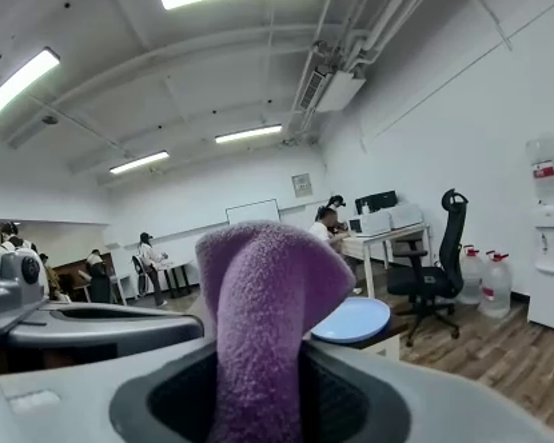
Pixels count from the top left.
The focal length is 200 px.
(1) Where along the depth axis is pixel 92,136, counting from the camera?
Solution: That's 2.937 metres.
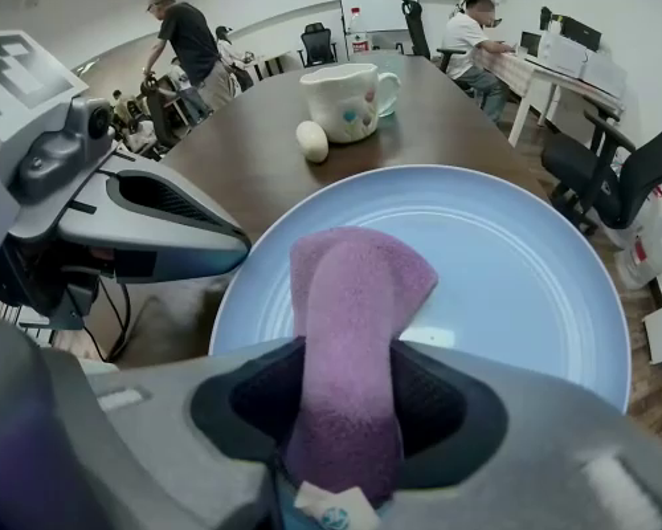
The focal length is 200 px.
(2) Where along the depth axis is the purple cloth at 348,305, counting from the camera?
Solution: That's 0.091 metres.
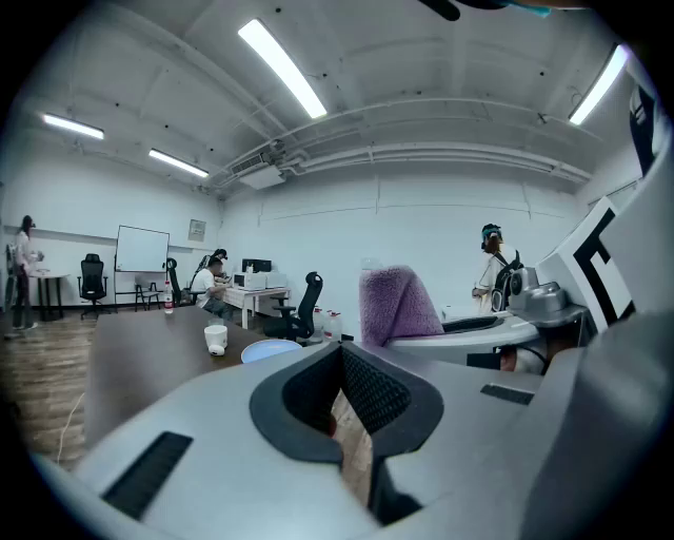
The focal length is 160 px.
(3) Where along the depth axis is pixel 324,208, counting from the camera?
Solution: That's 2.958 metres.
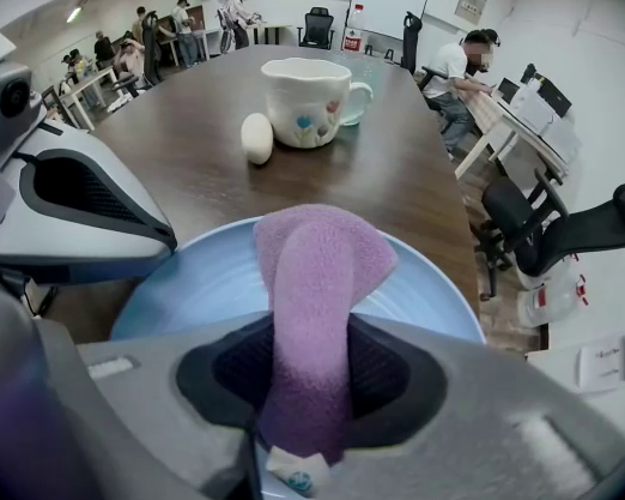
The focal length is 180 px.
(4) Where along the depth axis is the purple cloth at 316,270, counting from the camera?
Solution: That's 0.094 metres.
